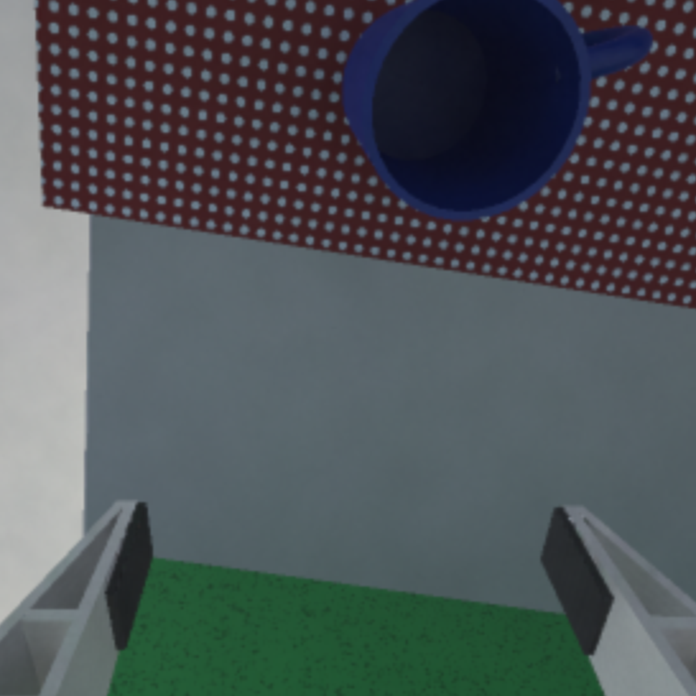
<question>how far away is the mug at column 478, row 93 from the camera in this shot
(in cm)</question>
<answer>28.9 cm</answer>
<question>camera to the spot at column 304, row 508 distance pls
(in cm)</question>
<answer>39.7 cm</answer>
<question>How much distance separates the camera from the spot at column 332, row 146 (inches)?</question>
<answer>11.7 in</answer>
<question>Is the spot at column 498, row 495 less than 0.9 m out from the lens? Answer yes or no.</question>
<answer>yes</answer>
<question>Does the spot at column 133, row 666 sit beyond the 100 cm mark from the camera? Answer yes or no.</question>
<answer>no</answer>
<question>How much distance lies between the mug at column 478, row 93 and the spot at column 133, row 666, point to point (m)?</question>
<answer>0.467 m</answer>
